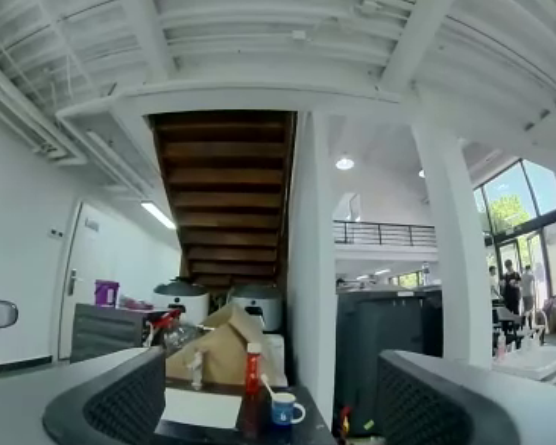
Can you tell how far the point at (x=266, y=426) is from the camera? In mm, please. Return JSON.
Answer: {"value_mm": 535}
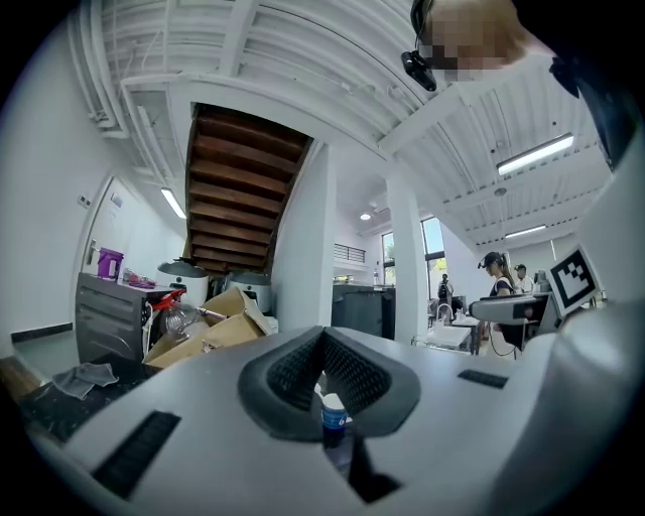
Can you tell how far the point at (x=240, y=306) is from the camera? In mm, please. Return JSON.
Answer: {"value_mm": 935}
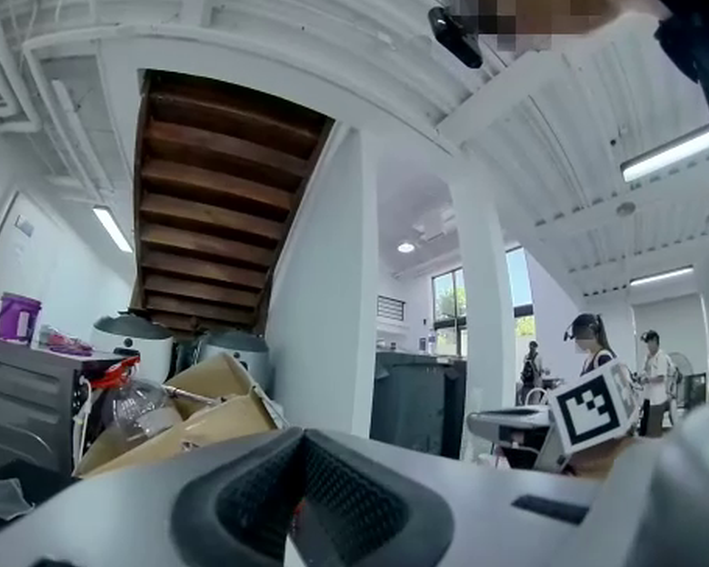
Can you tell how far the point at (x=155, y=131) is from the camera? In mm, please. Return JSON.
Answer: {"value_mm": 1082}
